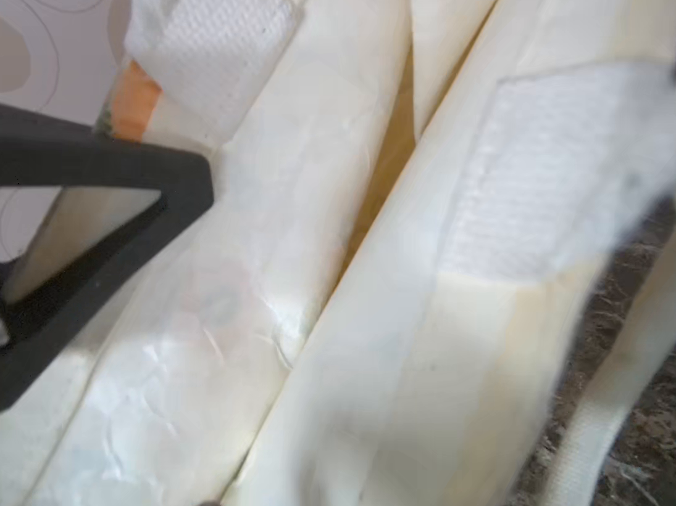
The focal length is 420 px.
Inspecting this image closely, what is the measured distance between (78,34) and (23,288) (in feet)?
1.341

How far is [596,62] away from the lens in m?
0.075

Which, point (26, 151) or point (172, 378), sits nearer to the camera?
point (26, 151)

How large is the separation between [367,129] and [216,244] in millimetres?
61

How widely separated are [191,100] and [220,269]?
5.1 centimetres

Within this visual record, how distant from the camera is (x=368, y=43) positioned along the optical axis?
127mm

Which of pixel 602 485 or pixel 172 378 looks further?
pixel 602 485

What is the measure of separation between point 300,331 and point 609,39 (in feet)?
0.371

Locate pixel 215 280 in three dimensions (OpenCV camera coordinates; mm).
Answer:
(-43, 9, 140)

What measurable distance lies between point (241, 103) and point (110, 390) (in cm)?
9.6

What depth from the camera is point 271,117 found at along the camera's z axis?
0.130 meters

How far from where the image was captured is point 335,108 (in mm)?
133

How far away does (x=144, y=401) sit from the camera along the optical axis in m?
0.132

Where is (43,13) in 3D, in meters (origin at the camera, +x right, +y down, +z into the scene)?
(-0.274, -0.206, 0.385)

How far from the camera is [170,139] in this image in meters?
0.121

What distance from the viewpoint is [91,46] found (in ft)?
1.386

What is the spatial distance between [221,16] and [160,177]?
4.3 cm

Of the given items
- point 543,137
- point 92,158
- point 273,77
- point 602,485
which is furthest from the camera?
point 602,485

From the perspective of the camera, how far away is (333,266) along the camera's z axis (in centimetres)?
14.8

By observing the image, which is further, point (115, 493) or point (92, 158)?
point (115, 493)

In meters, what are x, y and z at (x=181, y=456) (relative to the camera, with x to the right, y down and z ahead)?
(-0.055, 0.067, 0.138)

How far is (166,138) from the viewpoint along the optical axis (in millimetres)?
120

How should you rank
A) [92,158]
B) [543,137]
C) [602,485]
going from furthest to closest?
[602,485] → [92,158] → [543,137]
